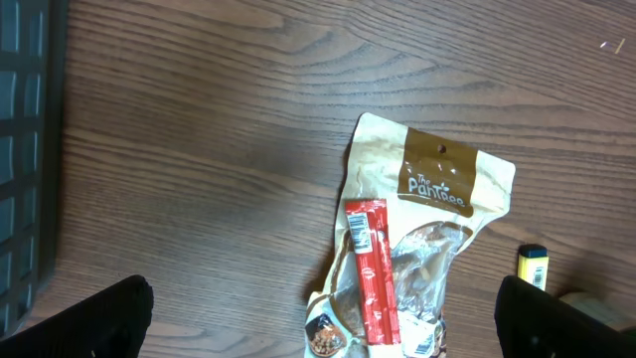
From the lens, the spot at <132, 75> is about 24.4 centimetres away.
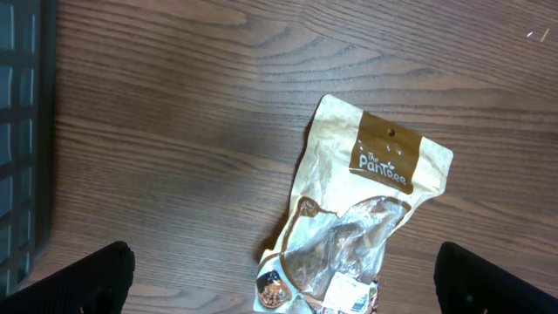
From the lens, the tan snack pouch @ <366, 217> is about 28.4 centimetres away.
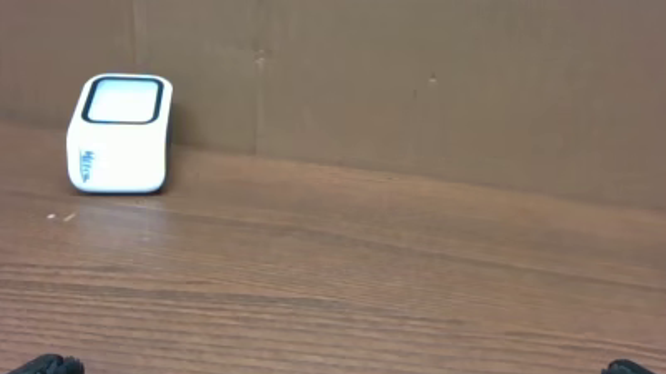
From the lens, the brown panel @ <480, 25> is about 55.3 centimetres away.
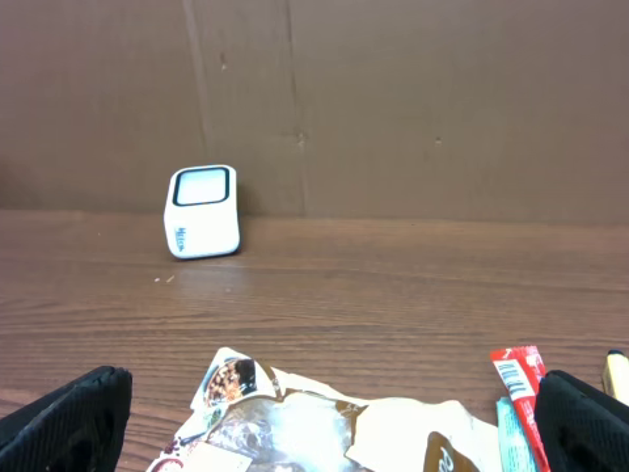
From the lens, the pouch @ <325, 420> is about 26.6 centimetres away.
